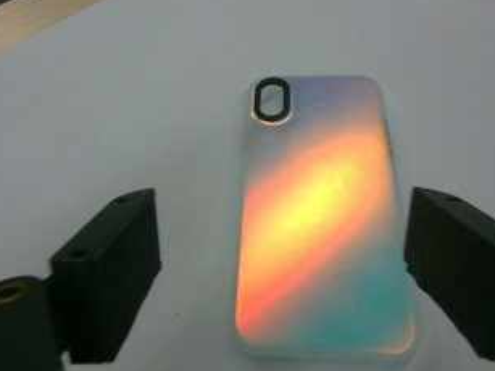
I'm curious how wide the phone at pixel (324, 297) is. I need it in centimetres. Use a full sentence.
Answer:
The breadth of the phone at pixel (324, 297) is about 7.4 centimetres.
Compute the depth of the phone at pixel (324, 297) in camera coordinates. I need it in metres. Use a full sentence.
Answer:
In this image, the depth of the phone at pixel (324, 297) is roughly 0.148 metres.
